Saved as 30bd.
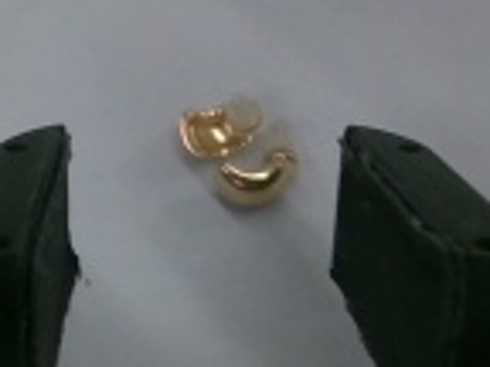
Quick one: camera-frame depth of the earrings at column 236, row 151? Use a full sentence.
The distance from the camera to the earrings at column 236, row 151 is 0.140 m.

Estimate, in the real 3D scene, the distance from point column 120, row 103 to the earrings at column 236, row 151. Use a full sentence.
Point column 120, row 103 and the earrings at column 236, row 151 sit about 0.025 m from each other.

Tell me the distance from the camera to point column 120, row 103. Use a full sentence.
Point column 120, row 103 is at a depth of 0.144 m.

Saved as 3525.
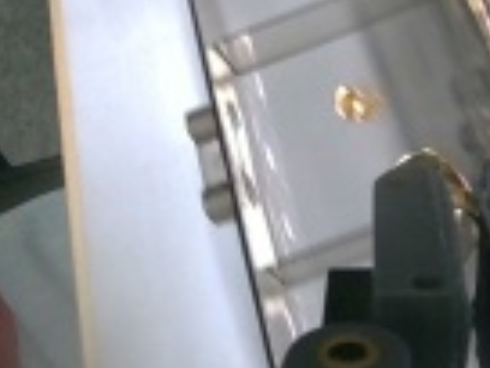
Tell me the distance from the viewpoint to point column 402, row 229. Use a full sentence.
Looking through the camera, point column 402, row 229 is about 0.091 m away.

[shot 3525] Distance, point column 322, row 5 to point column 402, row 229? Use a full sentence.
Point column 322, row 5 and point column 402, row 229 sit about 0.251 m from each other.

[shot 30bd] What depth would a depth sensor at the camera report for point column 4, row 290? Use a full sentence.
Relative to the camera, point column 4, row 290 sits at a depth of 0.070 m.

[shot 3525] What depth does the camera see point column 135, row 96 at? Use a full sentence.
Along the camera's viewing axis, point column 135, row 96 is 0.345 m out.

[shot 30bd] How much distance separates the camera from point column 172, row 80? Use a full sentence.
The camera is separated from point column 172, row 80 by 0.145 m.

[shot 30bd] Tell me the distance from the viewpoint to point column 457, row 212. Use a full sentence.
From where the picture was taken, point column 457, row 212 is about 0.082 m away.

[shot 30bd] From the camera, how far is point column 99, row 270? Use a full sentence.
The distance from the camera to point column 99, row 270 is 0.136 m.

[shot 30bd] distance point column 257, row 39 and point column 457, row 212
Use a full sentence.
The 3D distance between point column 257, row 39 and point column 457, row 212 comes to 0.075 m.

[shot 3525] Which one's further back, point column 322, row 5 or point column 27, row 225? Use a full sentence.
From the camera's viewpoint, the farther of point column 322, row 5 and point column 27, row 225 is point column 27, row 225.

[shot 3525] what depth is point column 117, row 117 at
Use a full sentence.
The photo places point column 117, row 117 at a depth of 0.343 m.

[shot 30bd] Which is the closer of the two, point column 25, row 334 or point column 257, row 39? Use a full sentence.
Looking at point column 25, row 334 and point column 257, row 39, the camera sits closer to point column 25, row 334.

